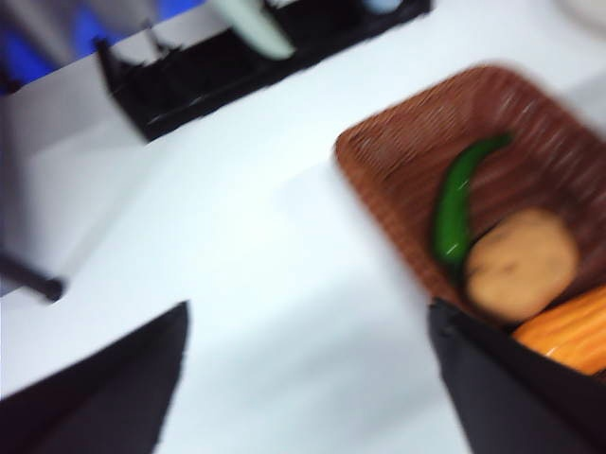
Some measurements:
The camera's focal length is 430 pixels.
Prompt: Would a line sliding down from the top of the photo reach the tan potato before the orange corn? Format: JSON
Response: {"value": "yes"}

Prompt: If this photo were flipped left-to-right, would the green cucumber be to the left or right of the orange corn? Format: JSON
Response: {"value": "right"}

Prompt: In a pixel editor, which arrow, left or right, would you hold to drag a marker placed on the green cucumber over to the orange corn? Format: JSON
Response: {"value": "right"}

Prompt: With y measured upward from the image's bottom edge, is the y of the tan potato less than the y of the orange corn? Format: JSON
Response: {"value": "no"}

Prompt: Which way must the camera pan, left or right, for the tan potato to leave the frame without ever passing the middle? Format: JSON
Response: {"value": "left"}

